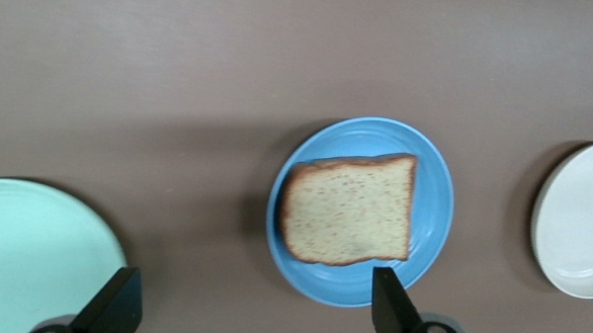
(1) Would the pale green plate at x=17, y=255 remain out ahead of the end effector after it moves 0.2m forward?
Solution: No.
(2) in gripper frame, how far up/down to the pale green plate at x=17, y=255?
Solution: Down: 6.6cm.
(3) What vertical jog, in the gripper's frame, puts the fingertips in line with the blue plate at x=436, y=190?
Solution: Down: 2.8cm.
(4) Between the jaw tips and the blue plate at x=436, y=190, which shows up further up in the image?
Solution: The blue plate at x=436, y=190.
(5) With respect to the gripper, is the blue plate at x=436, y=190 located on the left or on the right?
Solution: Right.
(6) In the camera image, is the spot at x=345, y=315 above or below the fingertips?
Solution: Below.
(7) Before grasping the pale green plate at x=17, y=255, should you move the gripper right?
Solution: No.
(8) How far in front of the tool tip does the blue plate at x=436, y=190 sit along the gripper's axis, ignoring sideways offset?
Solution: About 25.2cm.
